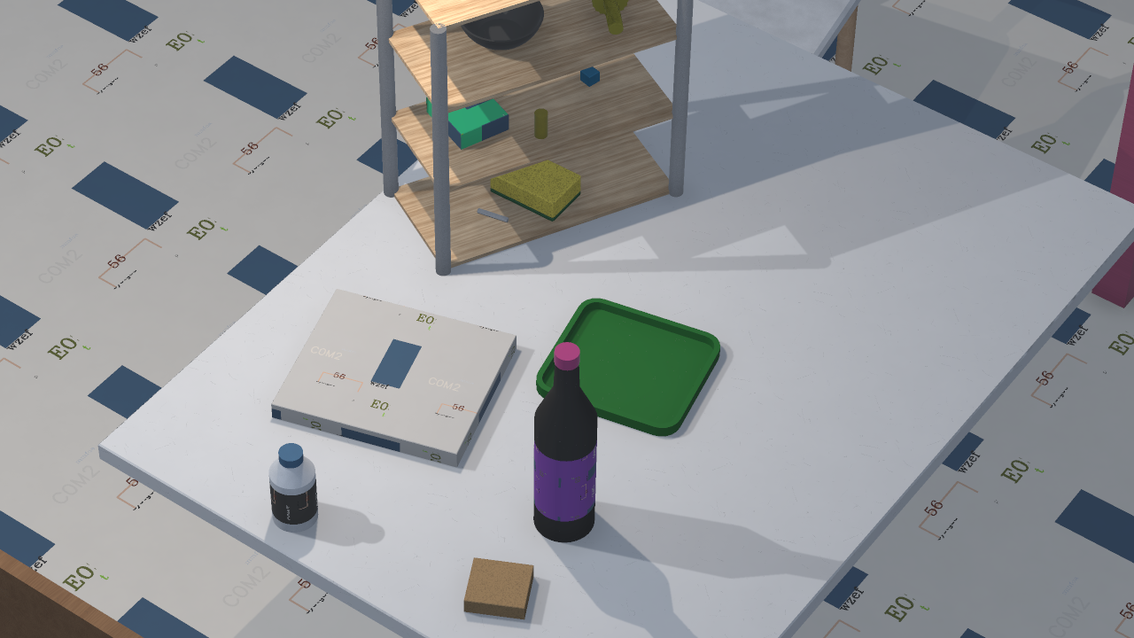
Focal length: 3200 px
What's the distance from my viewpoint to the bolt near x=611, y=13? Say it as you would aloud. Four hundred sixteen centimetres
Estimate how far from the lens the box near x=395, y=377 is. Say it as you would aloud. Four hundred ten centimetres
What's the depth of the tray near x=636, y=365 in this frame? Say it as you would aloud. Four hundred fifteen centimetres
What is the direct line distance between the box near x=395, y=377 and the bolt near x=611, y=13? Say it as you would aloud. Fifty-five centimetres
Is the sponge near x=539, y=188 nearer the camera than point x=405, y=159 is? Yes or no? Yes
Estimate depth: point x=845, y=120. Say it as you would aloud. Four hundred forty-nine centimetres
